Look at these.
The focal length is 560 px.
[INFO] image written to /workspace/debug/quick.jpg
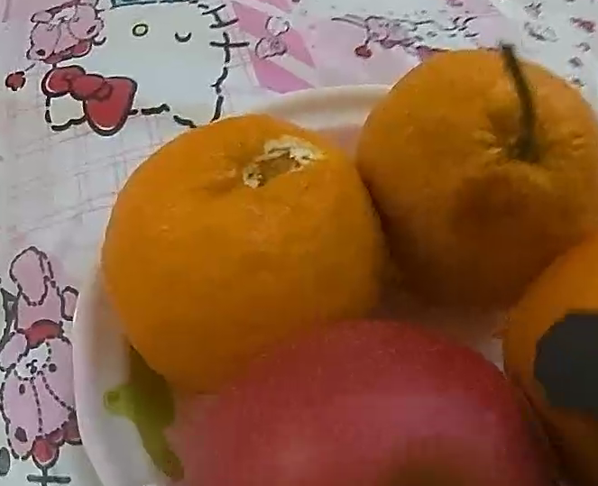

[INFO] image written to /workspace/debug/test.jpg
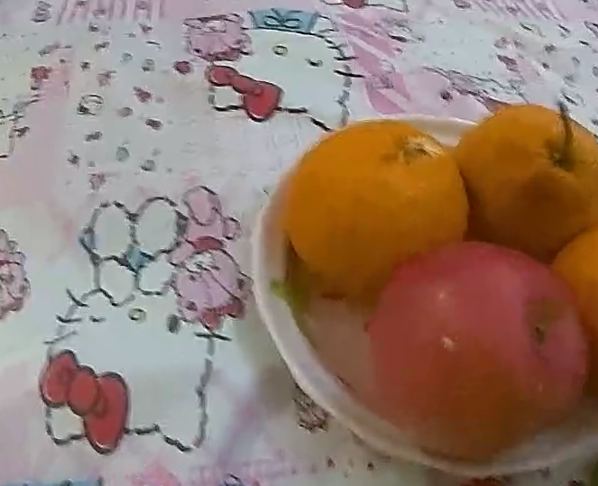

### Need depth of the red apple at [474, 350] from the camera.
0.167 meters.

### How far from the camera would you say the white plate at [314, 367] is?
0.221 meters.

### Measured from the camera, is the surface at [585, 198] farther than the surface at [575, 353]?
Yes.

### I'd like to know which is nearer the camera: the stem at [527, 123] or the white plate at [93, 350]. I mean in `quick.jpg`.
The stem.

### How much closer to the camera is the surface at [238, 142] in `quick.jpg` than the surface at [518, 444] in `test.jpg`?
0.030 meters.

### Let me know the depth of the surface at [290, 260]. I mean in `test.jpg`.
0.256 meters.

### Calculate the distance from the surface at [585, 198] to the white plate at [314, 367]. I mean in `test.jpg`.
0.134 meters.

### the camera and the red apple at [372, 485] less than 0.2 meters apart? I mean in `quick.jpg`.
Yes.

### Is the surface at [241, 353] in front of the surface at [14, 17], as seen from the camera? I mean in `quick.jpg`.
Yes.

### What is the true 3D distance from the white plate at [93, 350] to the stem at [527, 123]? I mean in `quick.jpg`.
0.136 meters.

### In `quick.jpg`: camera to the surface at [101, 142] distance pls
0.228 meters.

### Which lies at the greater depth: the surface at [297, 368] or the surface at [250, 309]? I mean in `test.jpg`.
The surface at [250, 309].

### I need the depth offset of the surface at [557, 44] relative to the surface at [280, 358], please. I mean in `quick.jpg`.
0.157 meters.

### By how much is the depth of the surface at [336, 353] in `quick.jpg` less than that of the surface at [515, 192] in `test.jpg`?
0.115 meters.

